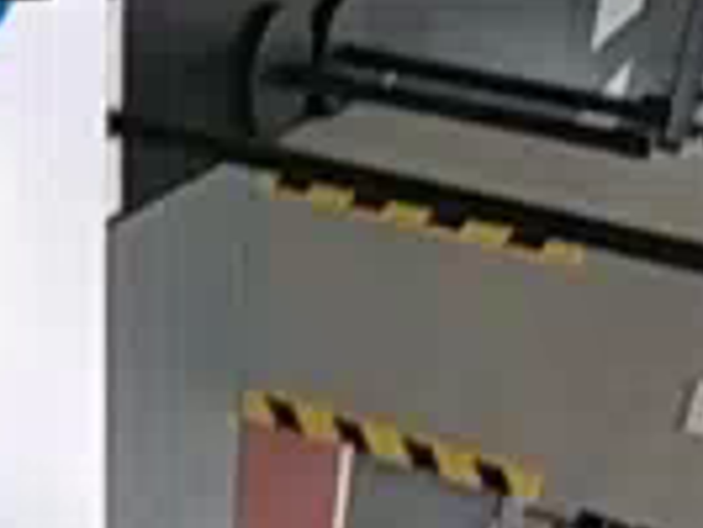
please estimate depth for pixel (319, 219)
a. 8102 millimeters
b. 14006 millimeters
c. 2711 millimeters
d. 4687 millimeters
c

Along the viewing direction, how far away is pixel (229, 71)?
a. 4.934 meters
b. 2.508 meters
b

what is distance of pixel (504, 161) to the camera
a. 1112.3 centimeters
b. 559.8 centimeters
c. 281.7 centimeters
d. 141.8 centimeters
c

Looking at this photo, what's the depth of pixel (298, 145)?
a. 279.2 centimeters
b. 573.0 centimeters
a

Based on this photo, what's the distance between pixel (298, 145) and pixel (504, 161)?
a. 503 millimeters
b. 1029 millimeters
a

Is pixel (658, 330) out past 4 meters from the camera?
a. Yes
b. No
b

